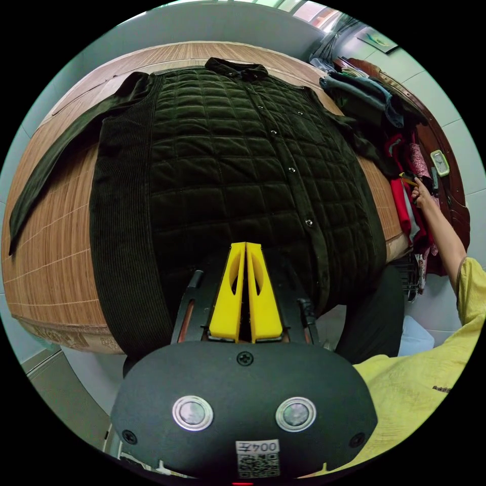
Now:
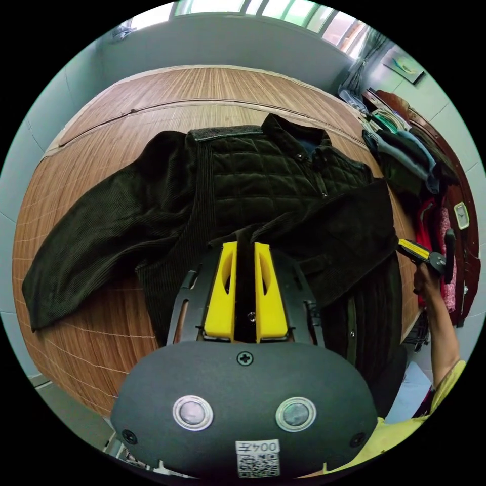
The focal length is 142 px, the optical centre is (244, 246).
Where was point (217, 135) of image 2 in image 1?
[170, 71]
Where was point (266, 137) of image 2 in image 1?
[206, 69]
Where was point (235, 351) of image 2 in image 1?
on the gripper
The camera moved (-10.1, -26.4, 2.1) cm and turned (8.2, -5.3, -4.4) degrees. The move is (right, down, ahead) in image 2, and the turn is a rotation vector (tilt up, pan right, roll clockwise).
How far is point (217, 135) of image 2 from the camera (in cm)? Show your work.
Same point in image 1: (170, 71)
Lens distortion: too large to triangulate
Estimated depth ≈ 23.1 cm
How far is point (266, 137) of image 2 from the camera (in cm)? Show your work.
Same point in image 1: (206, 69)
Lens distortion: too large to triangulate
Estimated depth ≈ 26.5 cm
